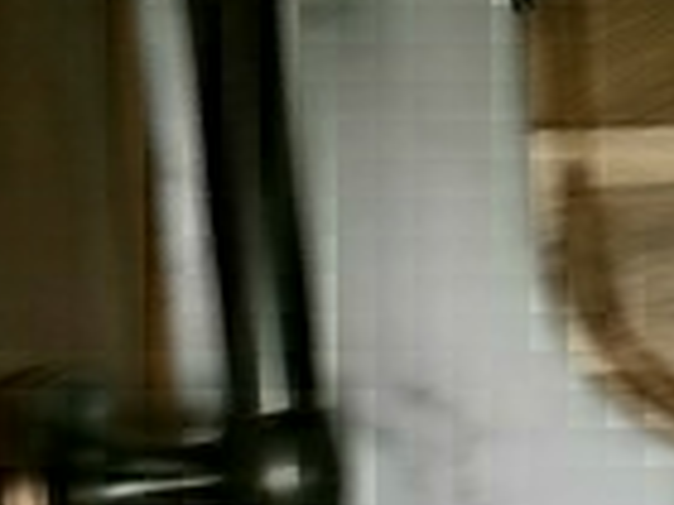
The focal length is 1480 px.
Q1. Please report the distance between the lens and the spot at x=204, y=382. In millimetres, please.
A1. About 419 millimeters from the camera.

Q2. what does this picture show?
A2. a blurry close view of a glossy black bar-like object beside a pale grey surface, with brown and tan areas at the sides.

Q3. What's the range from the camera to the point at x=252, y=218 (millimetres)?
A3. It's about 330 millimeters away.

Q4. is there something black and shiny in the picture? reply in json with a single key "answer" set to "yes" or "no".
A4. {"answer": "yes"}

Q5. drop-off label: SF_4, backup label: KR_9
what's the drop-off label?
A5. the drop-off label is SF_4.

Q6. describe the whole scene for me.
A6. it's a very blurry, blocky close-up with a shiny black bar running down the left side to a dark rounded part at the bottom. a pale grey surface fills the middle, with brown areas on the far left. on the right there are tan and brown areas with a darker curved band.

